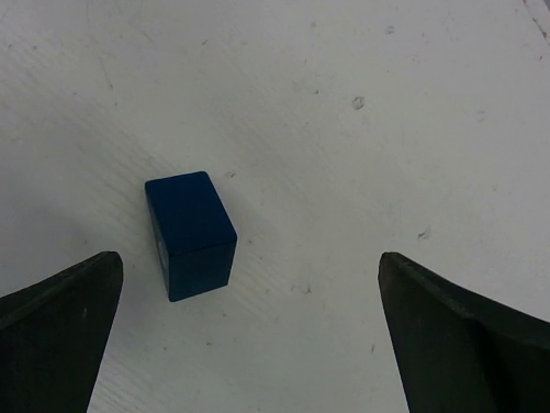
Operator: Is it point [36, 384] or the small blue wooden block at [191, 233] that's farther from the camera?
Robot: small blue wooden block at [191, 233]
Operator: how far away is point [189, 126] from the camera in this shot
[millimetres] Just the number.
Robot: 197
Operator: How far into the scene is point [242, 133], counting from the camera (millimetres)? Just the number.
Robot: 208
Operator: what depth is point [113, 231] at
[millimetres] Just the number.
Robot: 186
